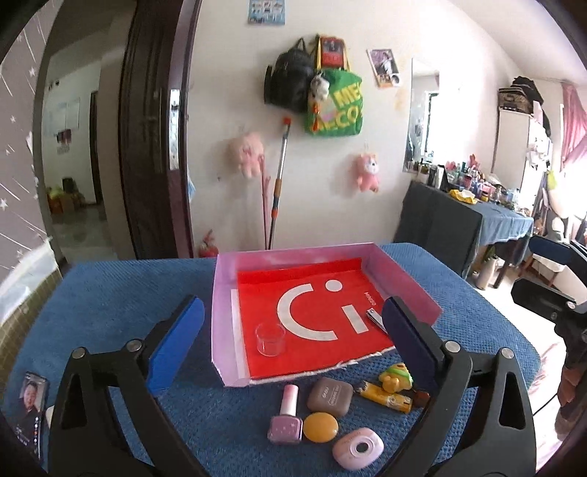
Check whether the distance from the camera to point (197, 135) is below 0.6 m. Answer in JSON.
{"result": false}
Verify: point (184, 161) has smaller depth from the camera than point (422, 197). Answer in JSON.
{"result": true}
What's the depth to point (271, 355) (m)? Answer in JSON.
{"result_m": 0.267}
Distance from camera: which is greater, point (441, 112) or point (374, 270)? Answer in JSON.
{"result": "point (441, 112)"}
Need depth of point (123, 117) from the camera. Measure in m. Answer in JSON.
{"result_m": 0.793}
